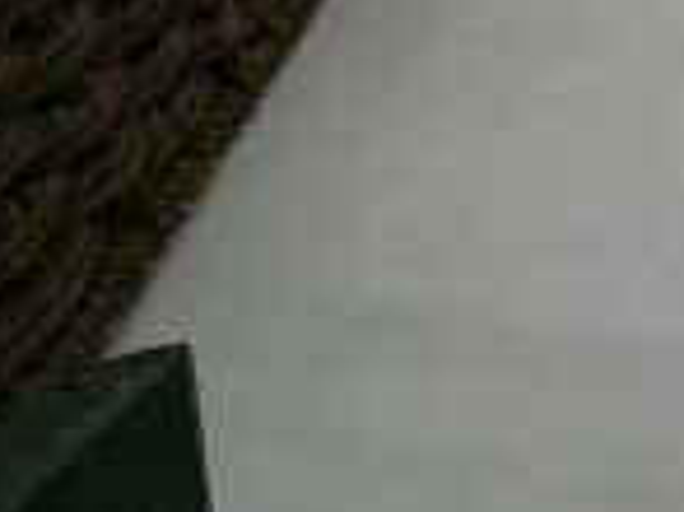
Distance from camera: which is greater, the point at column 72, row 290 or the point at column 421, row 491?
the point at column 72, row 290
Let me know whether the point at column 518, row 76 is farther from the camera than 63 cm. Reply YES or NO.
NO
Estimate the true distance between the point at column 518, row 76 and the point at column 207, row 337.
about 11.3 cm
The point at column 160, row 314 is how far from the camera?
about 22.8 cm
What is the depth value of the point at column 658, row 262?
about 21.2 cm
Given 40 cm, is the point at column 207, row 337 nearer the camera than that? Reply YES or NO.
YES
